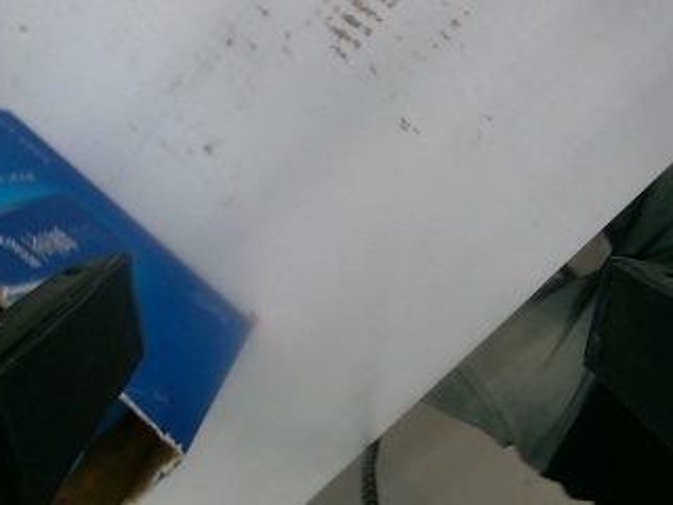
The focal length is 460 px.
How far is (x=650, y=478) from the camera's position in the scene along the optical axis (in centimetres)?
41.8

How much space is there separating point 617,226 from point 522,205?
260mm

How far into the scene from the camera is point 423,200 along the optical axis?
34.3 cm

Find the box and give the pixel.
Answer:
(83,253)

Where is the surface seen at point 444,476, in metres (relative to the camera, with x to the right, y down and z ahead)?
(0.264, 0.549, 1.124)

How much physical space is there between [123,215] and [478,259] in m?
0.27

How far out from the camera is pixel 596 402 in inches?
18.70

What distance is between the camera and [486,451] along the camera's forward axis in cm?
111.0

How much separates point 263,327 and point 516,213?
212 millimetres

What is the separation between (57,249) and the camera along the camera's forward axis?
0.24m

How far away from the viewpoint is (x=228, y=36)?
0.32 m

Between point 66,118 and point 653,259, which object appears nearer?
point 66,118

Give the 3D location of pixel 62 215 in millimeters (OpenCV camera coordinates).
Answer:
(-169, -23, 272)

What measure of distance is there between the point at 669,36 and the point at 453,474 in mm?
1060

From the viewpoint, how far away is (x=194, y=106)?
0.33 meters

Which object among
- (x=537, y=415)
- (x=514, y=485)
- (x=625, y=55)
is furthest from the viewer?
(x=514, y=485)

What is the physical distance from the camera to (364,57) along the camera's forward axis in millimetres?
322

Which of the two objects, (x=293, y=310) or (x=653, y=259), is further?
(x=653, y=259)
